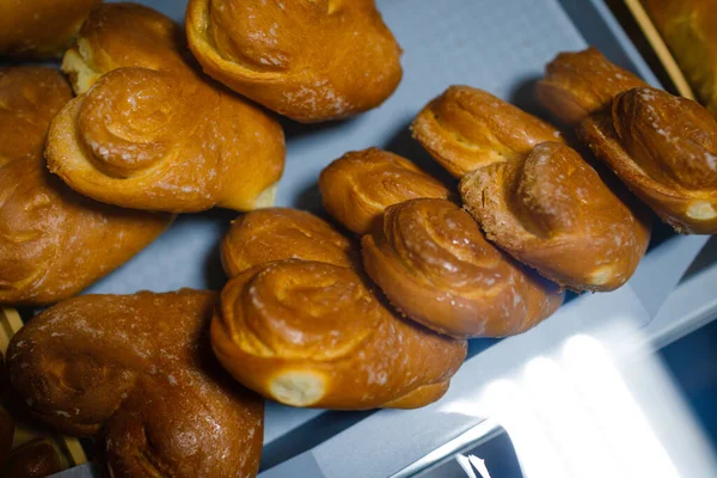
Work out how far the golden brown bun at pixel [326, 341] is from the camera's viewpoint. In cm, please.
About 42.6 cm.
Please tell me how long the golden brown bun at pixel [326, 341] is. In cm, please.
11.5 cm or so.
